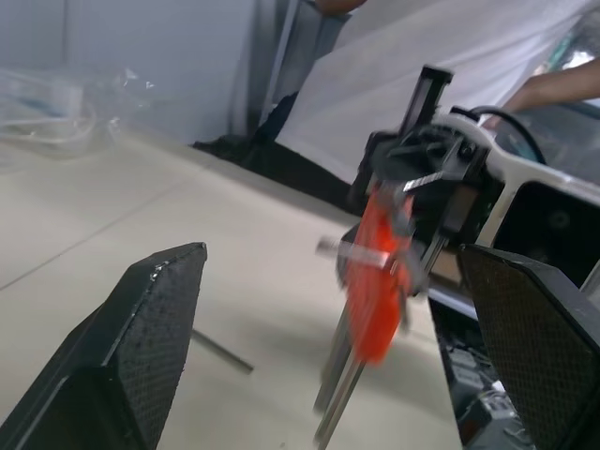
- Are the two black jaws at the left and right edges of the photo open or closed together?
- The two black jaws are open.
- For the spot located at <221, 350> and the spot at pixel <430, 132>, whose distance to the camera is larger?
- the spot located at <221, 350>
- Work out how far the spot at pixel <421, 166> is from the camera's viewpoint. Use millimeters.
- 136 mm
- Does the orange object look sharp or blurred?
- Blurred
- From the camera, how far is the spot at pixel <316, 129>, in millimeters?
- 633 mm
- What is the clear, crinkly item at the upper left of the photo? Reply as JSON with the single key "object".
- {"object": "plastic bag"}
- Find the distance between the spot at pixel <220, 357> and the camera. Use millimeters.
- 292 mm
